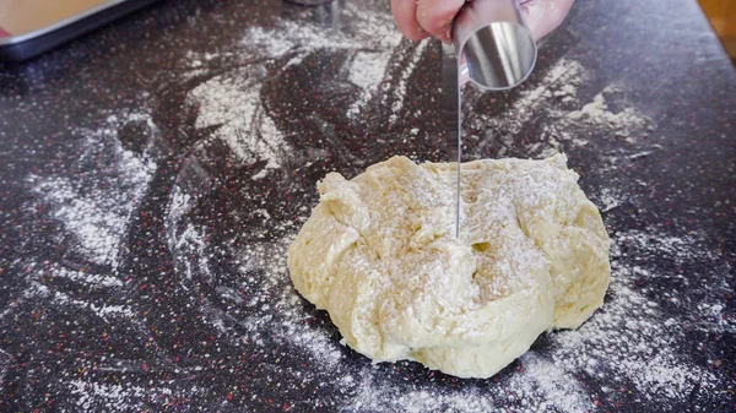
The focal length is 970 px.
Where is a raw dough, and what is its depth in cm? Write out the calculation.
Pixel: (450, 276)
Edge pixels: (288, 266), (607, 254)
Size in pixels = √((607 - 288)² + (266 - 254)²) = 319 px
Actual size ≈ 18.9 cm
Distance from the camera = focal length · actual size / size in pixels = 970 · 18.9 / 319 = 57.5 cm
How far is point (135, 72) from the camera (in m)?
0.778
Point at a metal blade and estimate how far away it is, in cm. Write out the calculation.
Pixel: (452, 117)
Edge pixels: (444, 43), (459, 234)
Size in pixels = √((459 - 444)² + (234 - 43)²) = 192 px
Actual size ≈ 12.9 cm
Distance from the camera = focal length · actual size / size in pixels = 970 · 12.9 / 192 = 65.2 cm
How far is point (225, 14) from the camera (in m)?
0.835
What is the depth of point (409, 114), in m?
0.720
